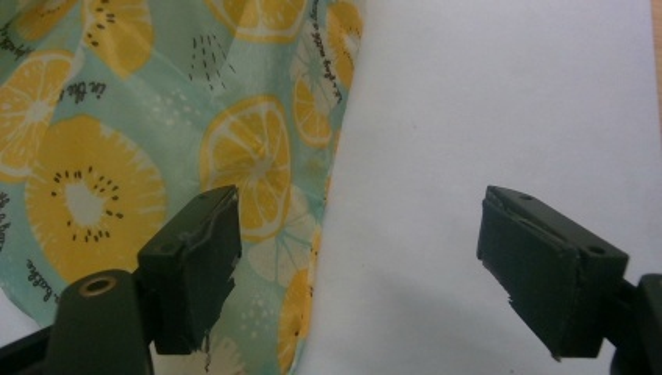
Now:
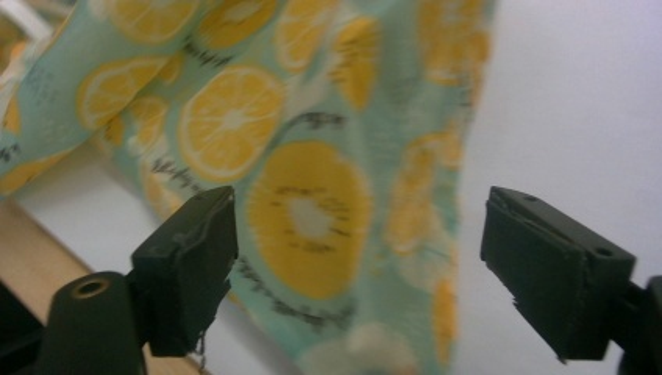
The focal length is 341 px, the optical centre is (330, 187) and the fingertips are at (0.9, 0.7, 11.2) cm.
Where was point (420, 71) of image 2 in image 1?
[226, 27]
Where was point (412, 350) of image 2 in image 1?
[240, 356]
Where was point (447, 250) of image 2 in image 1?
[308, 237]
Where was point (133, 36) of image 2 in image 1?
out of view
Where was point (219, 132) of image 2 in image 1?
[22, 127]
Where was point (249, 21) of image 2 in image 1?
[63, 7]
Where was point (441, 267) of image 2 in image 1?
[299, 256]
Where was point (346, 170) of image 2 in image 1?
[115, 143]
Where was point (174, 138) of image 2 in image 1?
out of view
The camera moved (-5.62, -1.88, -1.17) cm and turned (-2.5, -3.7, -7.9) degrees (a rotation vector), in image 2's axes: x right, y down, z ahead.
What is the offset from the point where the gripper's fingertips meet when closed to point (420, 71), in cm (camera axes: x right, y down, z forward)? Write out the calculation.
In image 1: (226, 27)
Lens distortion: small
Corrected for the turn = (226, 27) rotated by (2.5, 3.7, 7.9) degrees = (272, 0)
Shift in x = 272 - 420 = -148 px
Pixels from centre = 272 - 330 = -58 px
Depth = (focal length × move right - pixels from centre × move ahead) / shift = (341 × (-5.62) - (-58) × (-1.17)) / (-148) = (-1916.42 - 67.86) / (-148) = -1984.28 / (-148) = 13.4 cm
Right of the camera = (x - centre x) × depth / focal length = (420 - 330) × 13.4 / 341 = 3.5 cm
Down from the camera = (y - centre y) × depth / focal length = (71 - 187) × 13.4 / 341 = -4.6 cm
Offset = (right, down, depth) - fingertips = (3.5, -4.6, 13.4) - (0.9, 0.7, 11.2) = (2.6, -5.3, 2.2) cm
Between the fingers? no
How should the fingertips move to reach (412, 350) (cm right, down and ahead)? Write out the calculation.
In image 1: (240, 356)
Lens distortion: small
Corrected for the turn = (240, 356) rotated by (2.5, 3.7, 7.9) degrees = (244, 323)
Shift in x = 244 - 412 = -168 px
Pixels from centre = 244 - 330 = -86 px
Depth = (focal length × move right - pixels from centre × move ahead) / shift = (341 × (-5.62) - (-86) × (-1.17)) / (-168) = (-1916.42 - 100.62) / (-168) = -2017.04 / (-168) = 12.0 cm
Right of the camera = (x - centre x) × depth / focal length = (412 - 330) × 12.0 / 341 = 2.9 cm
Down from the camera = (y - centre y) × depth / focal length = (350 - 187) × 12.0 / 341 = 5.7 cm
Offset = (right, down, depth) - fingertips = (2.9, 5.7, 12.0) - (0.9, 0.7, 11.2) = (2.0, 5.0, 0.8) cm
Between the fingers? no
